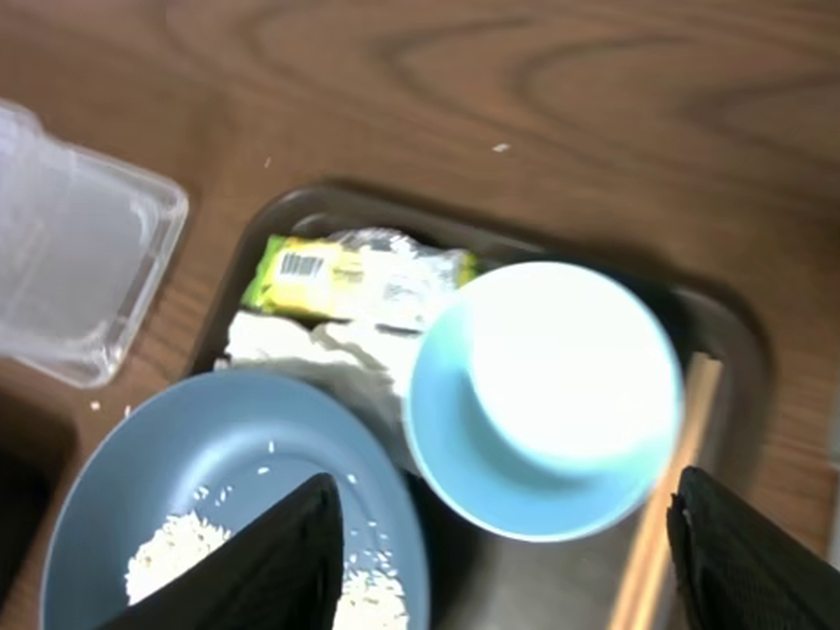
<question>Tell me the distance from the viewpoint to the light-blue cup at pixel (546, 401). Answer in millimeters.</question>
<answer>roughly 288 millimeters</answer>
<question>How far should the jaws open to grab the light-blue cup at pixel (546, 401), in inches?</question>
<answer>roughly 4.7 inches</answer>
